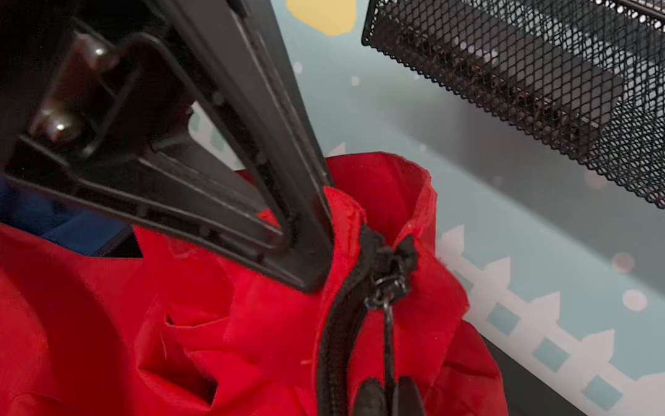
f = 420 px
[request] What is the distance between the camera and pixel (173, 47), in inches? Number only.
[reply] 3.9
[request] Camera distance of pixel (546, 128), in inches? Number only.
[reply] 9.3
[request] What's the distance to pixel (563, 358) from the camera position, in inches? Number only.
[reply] 17.8
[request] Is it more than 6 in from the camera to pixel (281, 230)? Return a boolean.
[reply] False
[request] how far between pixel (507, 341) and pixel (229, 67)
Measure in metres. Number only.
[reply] 0.488
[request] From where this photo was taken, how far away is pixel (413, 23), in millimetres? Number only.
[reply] 261
